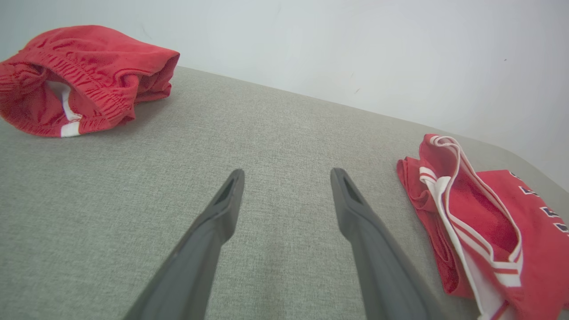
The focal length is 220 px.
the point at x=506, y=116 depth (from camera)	26.0 inches
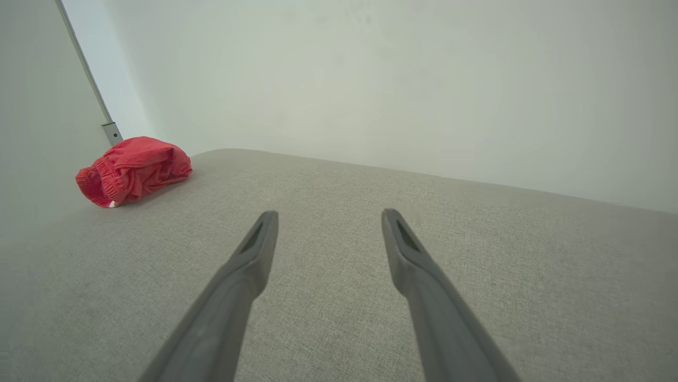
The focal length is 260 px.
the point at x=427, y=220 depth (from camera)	11.7 inches
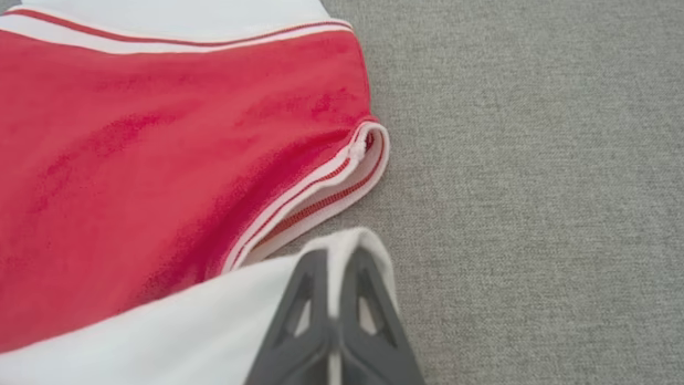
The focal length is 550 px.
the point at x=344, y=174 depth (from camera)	7.1 inches
